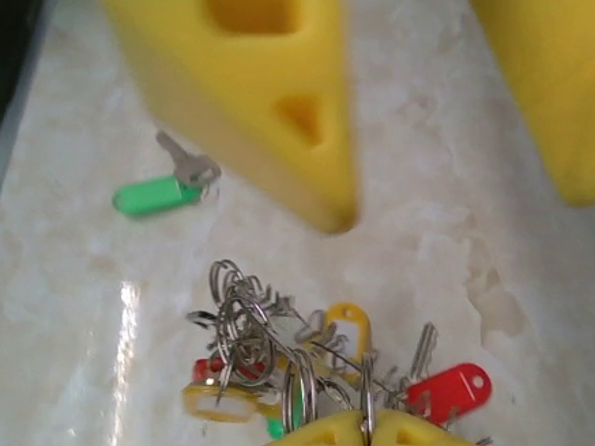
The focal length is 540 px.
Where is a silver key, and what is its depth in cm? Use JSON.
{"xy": [195, 170], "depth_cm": 32.0}
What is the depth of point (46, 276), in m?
0.29
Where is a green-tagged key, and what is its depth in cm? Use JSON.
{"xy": [150, 197], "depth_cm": 30.3}
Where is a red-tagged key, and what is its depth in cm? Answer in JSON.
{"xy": [458, 389], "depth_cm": 26.1}
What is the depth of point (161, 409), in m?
0.25
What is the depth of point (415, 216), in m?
0.31
